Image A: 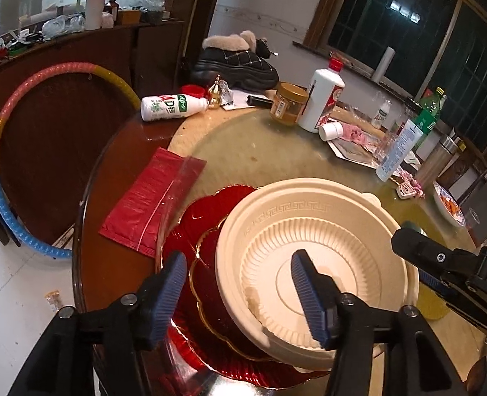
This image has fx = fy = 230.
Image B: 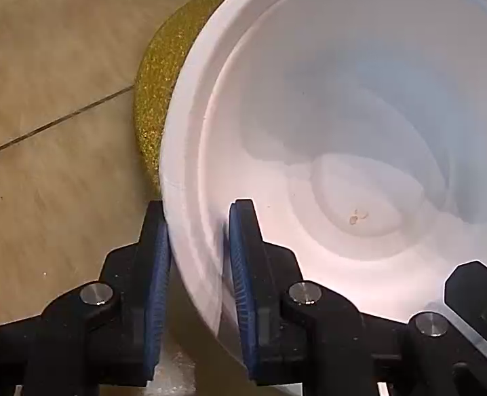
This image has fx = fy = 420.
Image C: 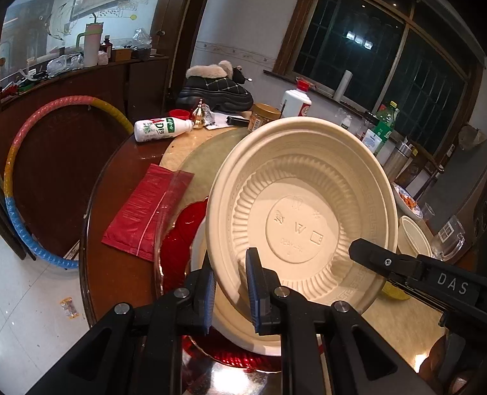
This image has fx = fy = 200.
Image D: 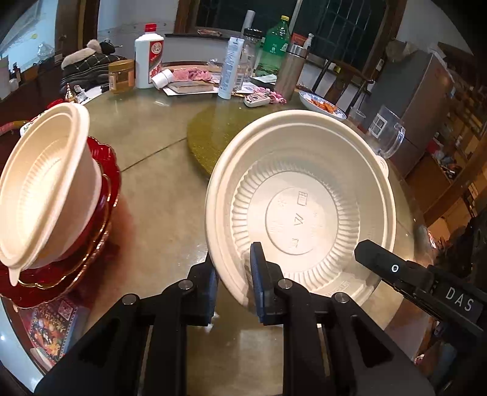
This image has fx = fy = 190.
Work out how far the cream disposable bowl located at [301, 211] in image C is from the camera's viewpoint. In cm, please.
15.7 cm
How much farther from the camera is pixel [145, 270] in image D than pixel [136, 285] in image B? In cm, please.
8.8 cm
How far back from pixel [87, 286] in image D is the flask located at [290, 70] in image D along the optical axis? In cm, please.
30.1 cm
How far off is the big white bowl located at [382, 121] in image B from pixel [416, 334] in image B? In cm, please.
10.9 cm
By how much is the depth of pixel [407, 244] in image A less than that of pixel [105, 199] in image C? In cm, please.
15.2 cm
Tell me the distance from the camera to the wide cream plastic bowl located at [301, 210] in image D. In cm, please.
14.8 cm
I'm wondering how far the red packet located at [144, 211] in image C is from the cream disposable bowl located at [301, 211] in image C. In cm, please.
21.3 cm
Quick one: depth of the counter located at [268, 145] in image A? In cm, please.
46.6 cm
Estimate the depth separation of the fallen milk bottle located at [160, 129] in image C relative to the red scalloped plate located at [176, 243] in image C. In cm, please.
22.2 cm
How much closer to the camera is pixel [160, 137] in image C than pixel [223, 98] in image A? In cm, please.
11.7 cm
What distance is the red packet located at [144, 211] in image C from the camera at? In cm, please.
25.7 cm
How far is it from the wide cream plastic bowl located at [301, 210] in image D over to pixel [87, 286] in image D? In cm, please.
23.2 cm
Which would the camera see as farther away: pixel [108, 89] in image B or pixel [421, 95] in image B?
pixel [108, 89] in image B
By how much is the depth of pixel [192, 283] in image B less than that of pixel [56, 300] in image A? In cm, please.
57.0 cm
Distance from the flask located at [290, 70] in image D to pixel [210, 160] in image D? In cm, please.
42.2 cm
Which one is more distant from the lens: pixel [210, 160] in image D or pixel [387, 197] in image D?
pixel [210, 160] in image D
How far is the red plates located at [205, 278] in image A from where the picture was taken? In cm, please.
18.7 cm
